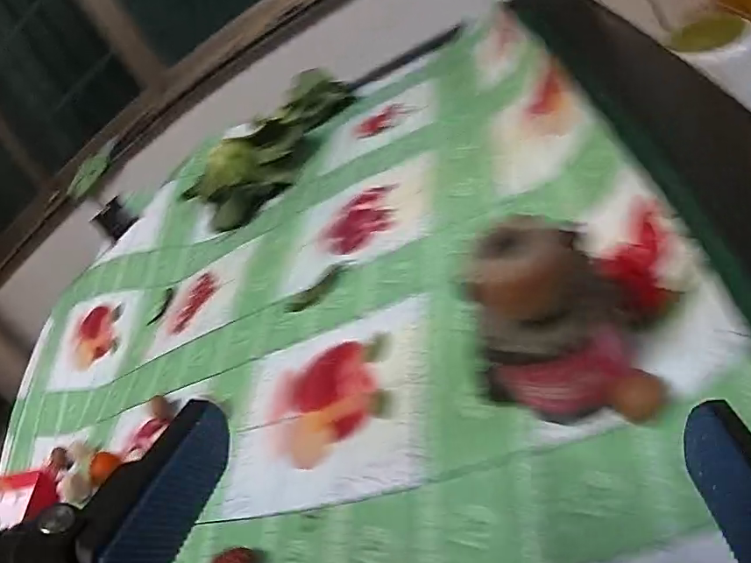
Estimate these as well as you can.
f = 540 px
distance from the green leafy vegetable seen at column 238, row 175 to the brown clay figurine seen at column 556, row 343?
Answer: Roughly 51 centimetres.
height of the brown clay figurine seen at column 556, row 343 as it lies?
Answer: It stands 9 centimetres high.
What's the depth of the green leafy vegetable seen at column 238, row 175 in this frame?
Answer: The camera is 59 centimetres from the green leafy vegetable seen at column 238, row 175.
